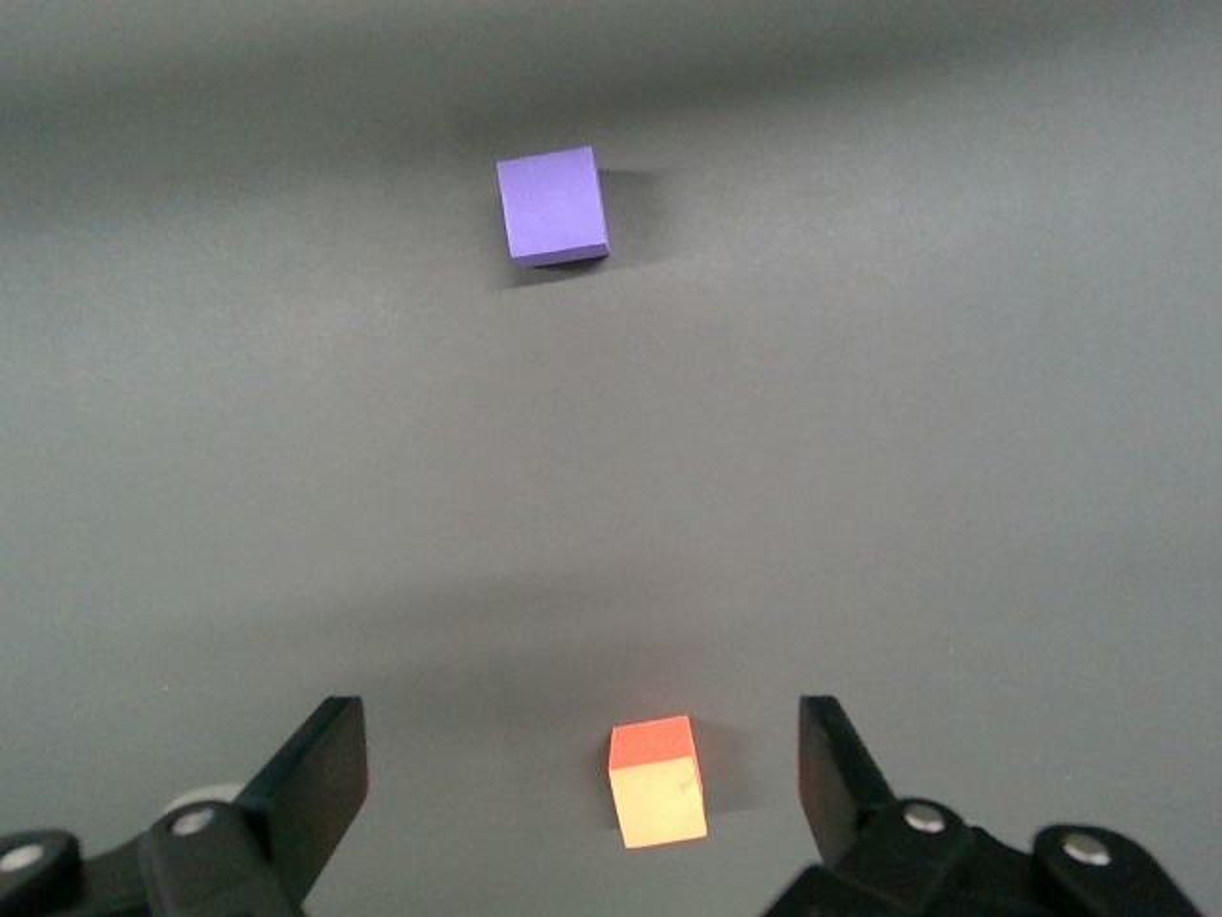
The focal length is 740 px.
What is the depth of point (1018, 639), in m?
0.55
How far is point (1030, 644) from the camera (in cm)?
55.2
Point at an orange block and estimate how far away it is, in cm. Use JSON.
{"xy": [655, 768], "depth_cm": 51.7}
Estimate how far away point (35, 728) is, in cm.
59.9
